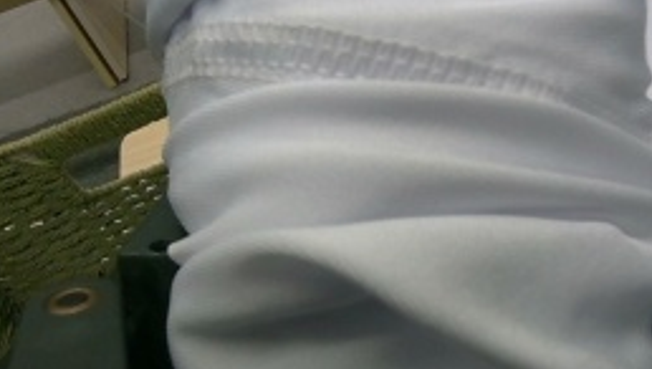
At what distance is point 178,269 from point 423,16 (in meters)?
0.047

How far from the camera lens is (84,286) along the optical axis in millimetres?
77

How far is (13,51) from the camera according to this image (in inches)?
87.66

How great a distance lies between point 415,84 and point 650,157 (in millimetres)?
34

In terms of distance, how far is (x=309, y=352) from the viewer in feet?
0.218

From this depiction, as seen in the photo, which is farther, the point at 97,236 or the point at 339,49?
the point at 97,236

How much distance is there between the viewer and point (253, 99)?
0.214 feet

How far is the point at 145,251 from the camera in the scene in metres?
0.080

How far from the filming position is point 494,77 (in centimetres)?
6.4

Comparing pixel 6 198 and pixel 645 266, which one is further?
pixel 6 198

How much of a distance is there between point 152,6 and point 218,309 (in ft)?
0.141

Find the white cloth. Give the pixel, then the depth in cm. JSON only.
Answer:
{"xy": [415, 180], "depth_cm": 6.1}

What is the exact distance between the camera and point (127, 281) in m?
0.081

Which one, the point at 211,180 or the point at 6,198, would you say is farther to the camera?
the point at 6,198

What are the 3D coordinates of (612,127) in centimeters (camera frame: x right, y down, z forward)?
(3.6, -0.7, 6.6)

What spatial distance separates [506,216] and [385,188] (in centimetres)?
1.5

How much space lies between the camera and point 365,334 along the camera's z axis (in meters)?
0.065

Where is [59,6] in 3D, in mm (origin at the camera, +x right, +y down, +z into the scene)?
(-799, -536, 1641)
